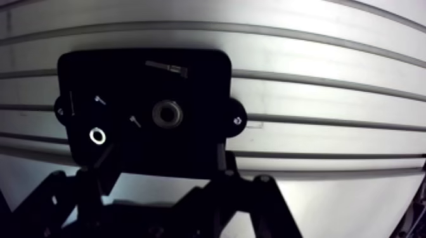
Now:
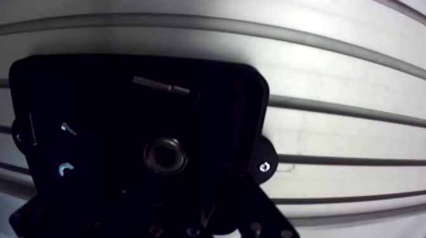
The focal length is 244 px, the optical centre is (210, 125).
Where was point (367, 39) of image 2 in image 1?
[308, 25]
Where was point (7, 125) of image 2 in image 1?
[50, 104]
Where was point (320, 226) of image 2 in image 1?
[295, 179]
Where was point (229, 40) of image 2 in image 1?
[206, 34]
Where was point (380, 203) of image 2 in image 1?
[349, 162]
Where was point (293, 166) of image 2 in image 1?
[262, 123]
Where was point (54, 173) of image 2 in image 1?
[87, 136]
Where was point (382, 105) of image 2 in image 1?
[330, 74]
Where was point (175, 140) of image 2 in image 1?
[174, 102]
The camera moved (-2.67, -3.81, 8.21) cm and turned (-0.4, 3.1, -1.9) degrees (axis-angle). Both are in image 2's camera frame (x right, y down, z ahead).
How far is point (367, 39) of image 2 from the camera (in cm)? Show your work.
In image 1: (308, 25)
Lens distortion: too large to triangulate
Estimated depth ≈ 15.2 cm
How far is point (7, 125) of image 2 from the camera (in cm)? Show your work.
In image 1: (50, 104)
Lens distortion: too large to triangulate
Estimated depth ≈ 18.1 cm
